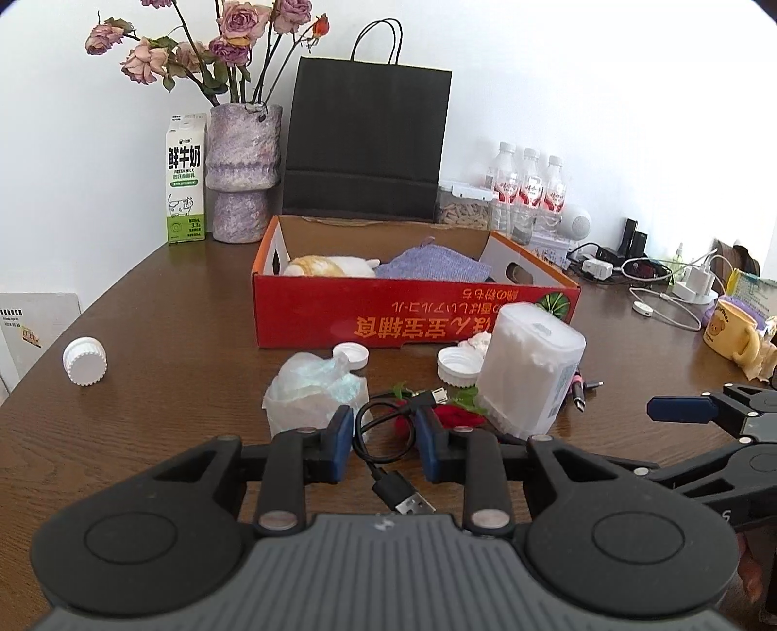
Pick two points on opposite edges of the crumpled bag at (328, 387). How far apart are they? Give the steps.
Real size: about 6.2 cm
Opposite edges: (262, 399), (367, 380)
Size in the image = sqrt((367 - 262)^2 + (399 - 380)^2) = 107 px
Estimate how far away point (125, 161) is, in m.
0.55
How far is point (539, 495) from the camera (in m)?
0.08
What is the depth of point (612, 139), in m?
0.66
